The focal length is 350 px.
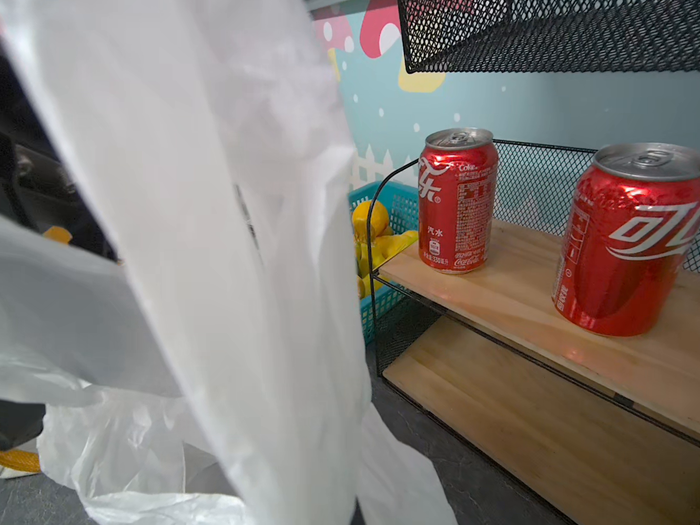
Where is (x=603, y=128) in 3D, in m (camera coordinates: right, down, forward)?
(0.267, -0.133, 0.402)

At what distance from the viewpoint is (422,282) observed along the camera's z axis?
348 mm

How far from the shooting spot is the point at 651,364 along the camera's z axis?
253 millimetres

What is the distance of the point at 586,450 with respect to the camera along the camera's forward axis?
364 millimetres

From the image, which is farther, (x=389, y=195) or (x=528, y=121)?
(x=389, y=195)

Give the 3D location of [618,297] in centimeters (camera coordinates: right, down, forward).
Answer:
(17.6, 2.2, 25.1)

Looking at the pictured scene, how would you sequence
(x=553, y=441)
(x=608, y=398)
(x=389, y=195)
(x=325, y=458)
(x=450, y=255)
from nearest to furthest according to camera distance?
(x=325, y=458) → (x=608, y=398) → (x=450, y=255) → (x=553, y=441) → (x=389, y=195)

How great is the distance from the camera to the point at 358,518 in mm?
67

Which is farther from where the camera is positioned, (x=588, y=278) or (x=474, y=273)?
(x=474, y=273)

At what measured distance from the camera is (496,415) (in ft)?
1.32

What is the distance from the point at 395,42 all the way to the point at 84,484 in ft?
2.15

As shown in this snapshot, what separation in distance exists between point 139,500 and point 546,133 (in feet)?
1.67

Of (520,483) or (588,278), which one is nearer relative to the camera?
(588,278)

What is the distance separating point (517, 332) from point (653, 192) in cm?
12.1

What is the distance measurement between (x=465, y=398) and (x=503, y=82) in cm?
37.4

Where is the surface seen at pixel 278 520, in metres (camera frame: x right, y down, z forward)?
(-0.013, 0.044, 0.063)

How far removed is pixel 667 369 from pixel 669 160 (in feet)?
0.41

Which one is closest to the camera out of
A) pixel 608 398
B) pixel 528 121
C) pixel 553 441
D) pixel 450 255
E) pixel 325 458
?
pixel 325 458

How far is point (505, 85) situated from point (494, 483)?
436 mm

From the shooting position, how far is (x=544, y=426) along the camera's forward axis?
1.268ft

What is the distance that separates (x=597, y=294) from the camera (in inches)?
10.11

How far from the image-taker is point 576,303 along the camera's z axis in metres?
0.27

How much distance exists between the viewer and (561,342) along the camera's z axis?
0.902ft
